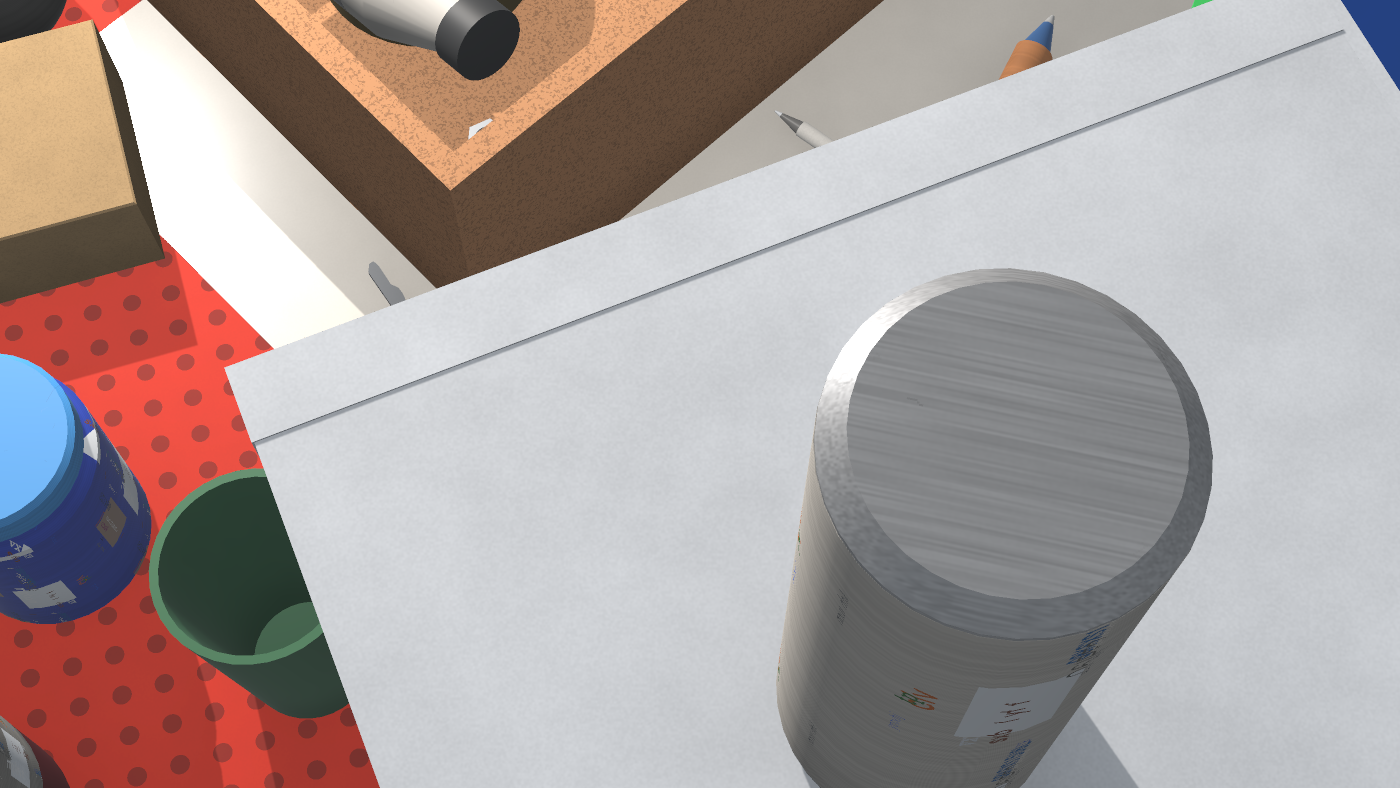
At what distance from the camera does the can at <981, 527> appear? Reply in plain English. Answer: It's roughly 26.1 cm from the lens.
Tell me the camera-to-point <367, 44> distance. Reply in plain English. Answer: About 86.5 cm from the camera.
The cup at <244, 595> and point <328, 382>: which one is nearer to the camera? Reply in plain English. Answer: Point <328, 382> is nearer the lens.
